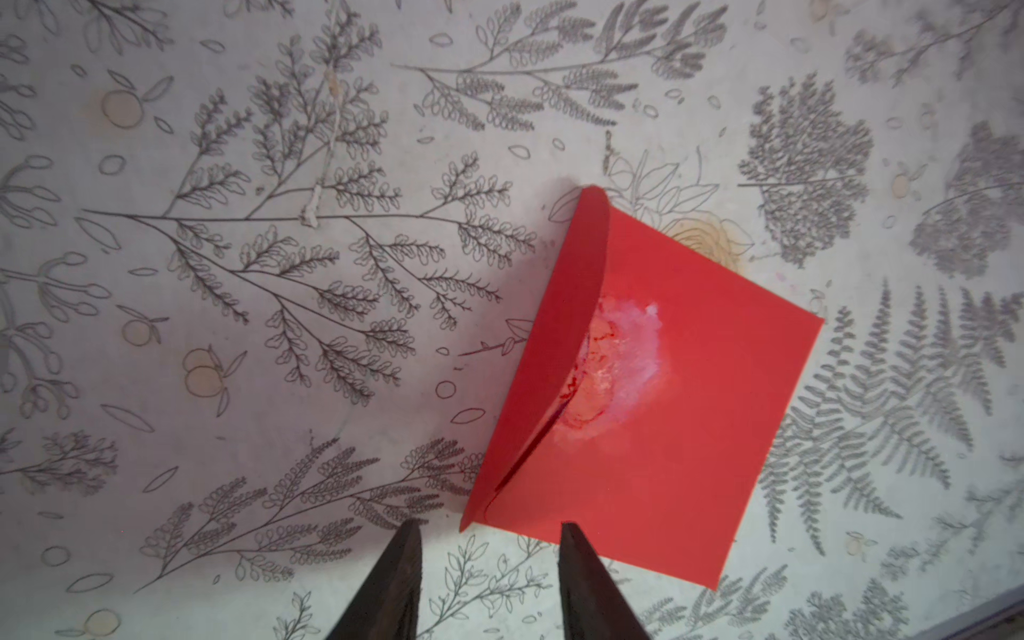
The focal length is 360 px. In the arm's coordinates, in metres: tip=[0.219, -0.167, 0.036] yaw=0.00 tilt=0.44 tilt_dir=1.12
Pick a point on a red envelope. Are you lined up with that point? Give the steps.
Red envelope: at (666, 354)
Where the gripper would land: (488, 499)
Gap right in the picture ~ 0.065 m
Gap up in the picture ~ 0.040 m
Picture right, in the arm's axes = (cos(yaw), sin(yaw)) = (cos(0.00), sin(0.00)) = (1.000, 0.000)
Picture up, in the arm's axes = (-sin(yaw), cos(yaw)) = (0.000, 1.000)
Move = gap right * picture right + gap up * picture up = 0.065 * (1.000, 0.000) + 0.040 * (0.000, 1.000) = (0.065, 0.040) m
Target = tip + move = (0.219, -0.167) + (0.065, 0.040) = (0.284, -0.127) m
Length of the move = sqrt(0.065**2 + 0.040**2) = 0.076 m
Lined up (within 0.02 m)? 0.076 >= 0.02, so no
